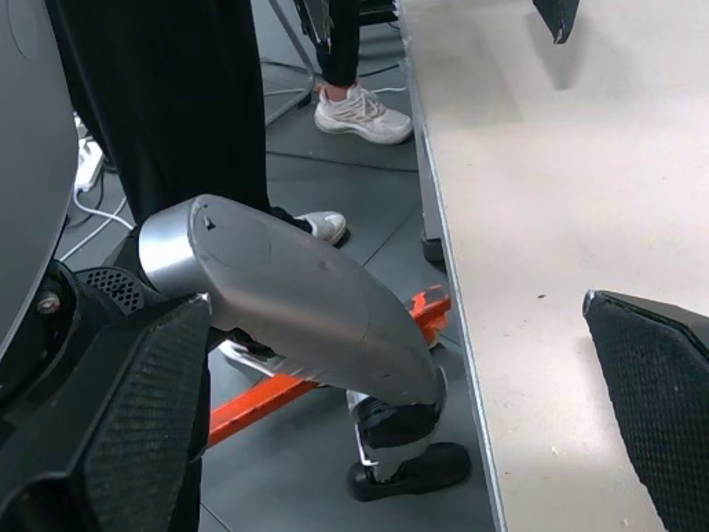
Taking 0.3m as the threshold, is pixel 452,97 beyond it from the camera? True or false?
False.

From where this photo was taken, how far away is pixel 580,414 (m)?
Depth: 0.108m.

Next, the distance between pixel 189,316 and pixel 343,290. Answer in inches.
~12.4in

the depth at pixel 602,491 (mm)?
Depth: 99mm.

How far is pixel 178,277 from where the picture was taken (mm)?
309mm.

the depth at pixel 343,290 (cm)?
Looks like 40.7cm.

